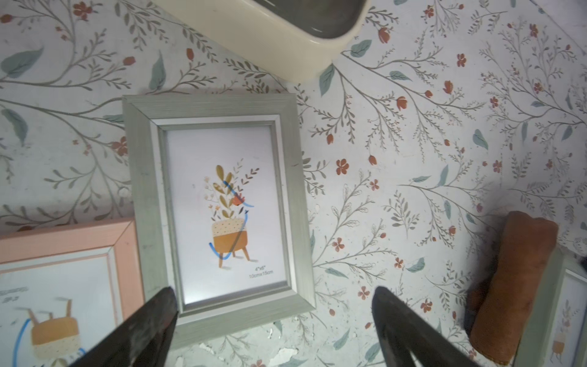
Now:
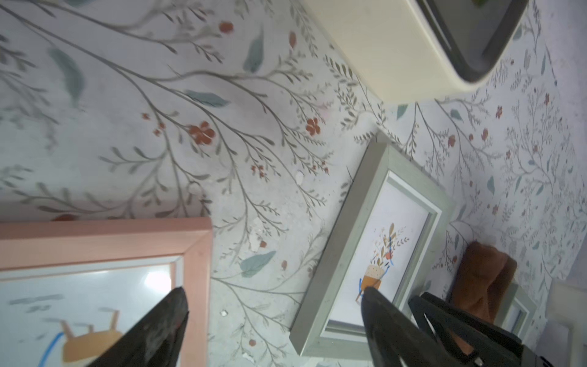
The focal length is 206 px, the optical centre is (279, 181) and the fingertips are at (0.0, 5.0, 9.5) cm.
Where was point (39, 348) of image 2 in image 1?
[13, 332]
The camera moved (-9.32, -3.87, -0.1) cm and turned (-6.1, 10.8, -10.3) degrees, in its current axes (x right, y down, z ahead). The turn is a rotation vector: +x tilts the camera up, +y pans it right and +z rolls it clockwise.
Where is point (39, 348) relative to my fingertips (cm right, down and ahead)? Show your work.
Same point in image 1: (13, 332)
Lens distortion: small
Without the rotation = (13, 332) rotated by (6.1, -10.8, 10.3) degrees = (-129, 280)
Parallax in x = -129 - 39 = -168 px
Pixels from centre = -129 - 279 = -408 px
Depth = (focal length * move right - pixels from centre * move ahead) / parallax = (206 * (-9.32) - (-408) * (-0.1)) / (-168) = (-1919.92 - 40.8) / (-168) = -1960.72 / (-168) = 11.7 cm
Right of the camera ≈ -13.8 cm
Down from the camera ≈ 9.0 cm
Offset = (right, down, depth) - fingertips = (-13.8, 9.0, 11.7) - (0.0, 5.0, 9.5) = (-13.8, 4.0, 2.2) cm
Between the fingers? no
